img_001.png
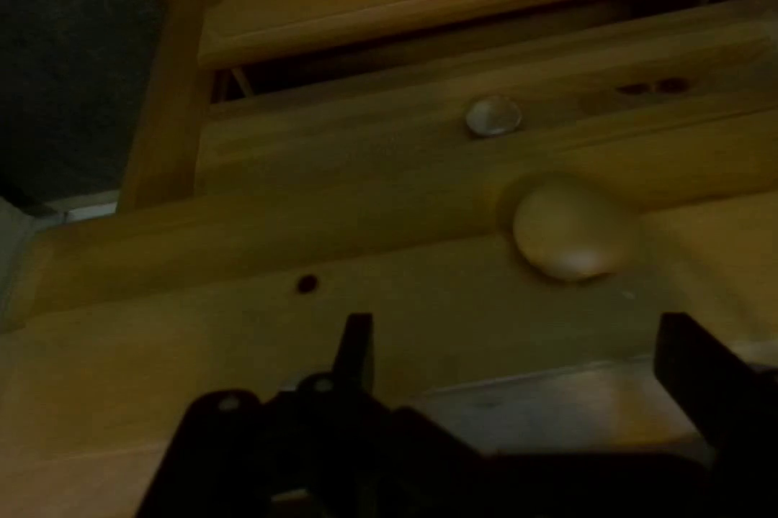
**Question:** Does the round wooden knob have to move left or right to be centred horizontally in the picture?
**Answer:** left

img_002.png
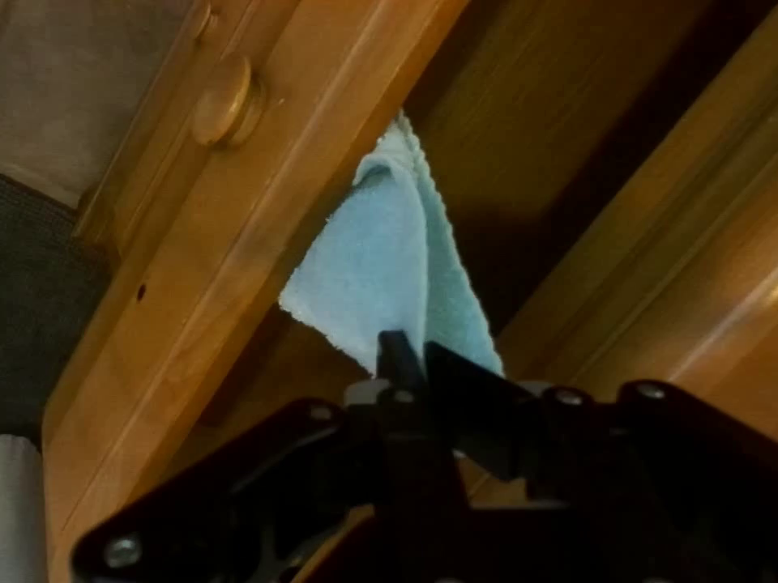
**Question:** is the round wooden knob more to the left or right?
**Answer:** left

